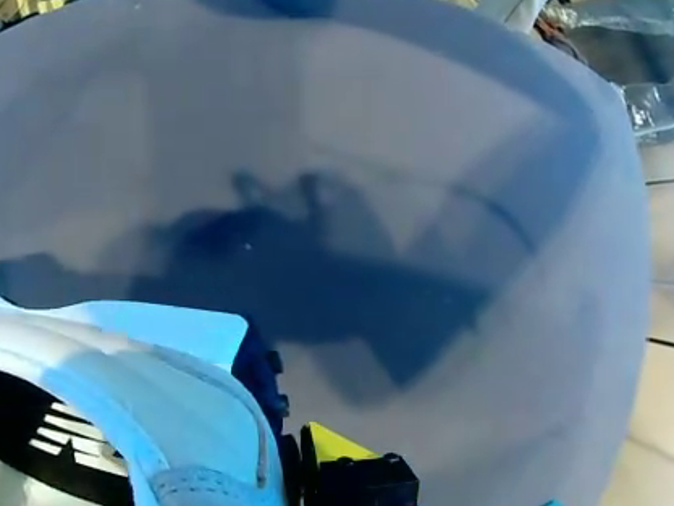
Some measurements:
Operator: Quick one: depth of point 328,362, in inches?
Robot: 9.9
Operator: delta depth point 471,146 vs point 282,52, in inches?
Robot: 1.7
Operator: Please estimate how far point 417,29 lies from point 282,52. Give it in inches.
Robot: 5.7
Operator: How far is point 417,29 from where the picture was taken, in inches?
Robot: 11.4
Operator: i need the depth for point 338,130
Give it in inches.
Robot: 10.3
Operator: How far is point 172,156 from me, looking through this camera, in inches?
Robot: 8.9
